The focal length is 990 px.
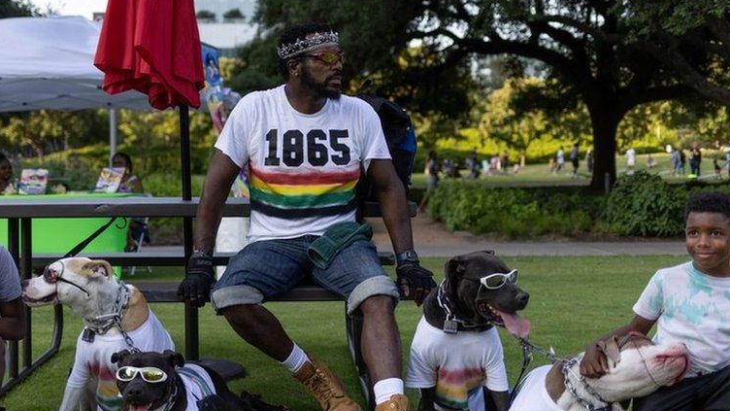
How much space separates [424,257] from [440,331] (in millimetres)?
9040

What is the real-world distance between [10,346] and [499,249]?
396 inches

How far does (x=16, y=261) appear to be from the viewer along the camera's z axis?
5.70 metres

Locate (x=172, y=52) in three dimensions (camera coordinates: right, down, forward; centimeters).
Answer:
(-109, -86, 555)

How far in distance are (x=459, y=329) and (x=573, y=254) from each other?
986cm

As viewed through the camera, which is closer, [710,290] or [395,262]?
[710,290]

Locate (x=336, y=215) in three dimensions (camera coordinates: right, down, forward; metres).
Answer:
(-0.14, 0.05, 4.88)

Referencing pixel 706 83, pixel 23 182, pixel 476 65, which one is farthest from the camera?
pixel 476 65

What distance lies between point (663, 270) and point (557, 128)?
42336mm

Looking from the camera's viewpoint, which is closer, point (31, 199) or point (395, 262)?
point (395, 262)

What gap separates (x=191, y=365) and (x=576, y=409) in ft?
5.67

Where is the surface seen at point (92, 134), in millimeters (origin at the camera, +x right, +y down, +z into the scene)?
(-14710, -3830, 52975)

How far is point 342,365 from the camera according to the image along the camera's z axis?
6.36 metres

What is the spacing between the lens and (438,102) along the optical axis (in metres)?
27.3

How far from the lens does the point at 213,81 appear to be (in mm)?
10899

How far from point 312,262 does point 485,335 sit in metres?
0.96

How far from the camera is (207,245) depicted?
4.73 m

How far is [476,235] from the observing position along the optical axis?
16.8 metres

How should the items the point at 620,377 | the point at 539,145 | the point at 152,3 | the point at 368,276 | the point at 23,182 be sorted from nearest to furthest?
the point at 620,377 → the point at 368,276 → the point at 152,3 → the point at 23,182 → the point at 539,145

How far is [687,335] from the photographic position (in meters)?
4.02

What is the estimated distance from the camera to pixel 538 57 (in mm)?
25950

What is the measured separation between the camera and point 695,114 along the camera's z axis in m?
30.8

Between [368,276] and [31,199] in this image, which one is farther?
[31,199]
